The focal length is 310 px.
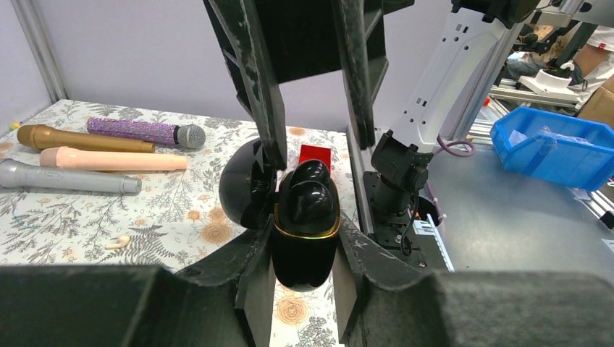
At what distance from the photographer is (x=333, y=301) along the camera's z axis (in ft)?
1.39

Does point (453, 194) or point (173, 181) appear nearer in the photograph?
point (173, 181)

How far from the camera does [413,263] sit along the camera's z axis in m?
0.48

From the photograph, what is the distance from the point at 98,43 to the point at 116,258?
1.785ft

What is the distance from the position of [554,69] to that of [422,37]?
2.795 ft

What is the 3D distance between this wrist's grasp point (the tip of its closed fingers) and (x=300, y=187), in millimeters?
44

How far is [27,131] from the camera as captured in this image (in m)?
0.56

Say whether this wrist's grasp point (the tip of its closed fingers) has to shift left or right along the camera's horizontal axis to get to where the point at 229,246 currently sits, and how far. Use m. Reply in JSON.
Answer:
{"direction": "left", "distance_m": 0.022}

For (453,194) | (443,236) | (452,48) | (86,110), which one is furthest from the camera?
(86,110)

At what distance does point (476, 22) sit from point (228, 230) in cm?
45.4

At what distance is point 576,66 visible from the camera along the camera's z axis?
3.783 ft

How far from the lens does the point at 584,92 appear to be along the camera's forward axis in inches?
47.53

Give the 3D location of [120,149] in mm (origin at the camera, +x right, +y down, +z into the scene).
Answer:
(-363, -53, 597)

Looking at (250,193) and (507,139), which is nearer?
(250,193)

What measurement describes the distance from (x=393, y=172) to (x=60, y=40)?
78.8 centimetres

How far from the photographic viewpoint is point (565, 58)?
1.15m

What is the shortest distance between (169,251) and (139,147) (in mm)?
259

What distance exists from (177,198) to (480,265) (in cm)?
51.8

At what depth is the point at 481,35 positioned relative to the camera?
1.278ft

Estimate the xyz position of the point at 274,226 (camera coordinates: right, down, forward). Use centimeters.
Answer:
(-1.2, 1.8, 11.1)

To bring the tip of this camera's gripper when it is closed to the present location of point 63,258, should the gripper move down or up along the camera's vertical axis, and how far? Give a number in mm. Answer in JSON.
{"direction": "down", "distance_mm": 93}

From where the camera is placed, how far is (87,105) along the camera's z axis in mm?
742

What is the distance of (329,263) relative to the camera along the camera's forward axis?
0.373 feet

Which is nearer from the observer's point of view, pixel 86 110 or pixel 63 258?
pixel 63 258

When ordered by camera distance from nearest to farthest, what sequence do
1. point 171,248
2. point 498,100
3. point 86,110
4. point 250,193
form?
point 250,193 → point 171,248 → point 86,110 → point 498,100

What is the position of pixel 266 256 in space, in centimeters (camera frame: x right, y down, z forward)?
(-1.3, 2.4, 9.5)

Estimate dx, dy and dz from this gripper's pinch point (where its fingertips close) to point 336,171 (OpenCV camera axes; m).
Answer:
(0.061, -0.030, 0.511)
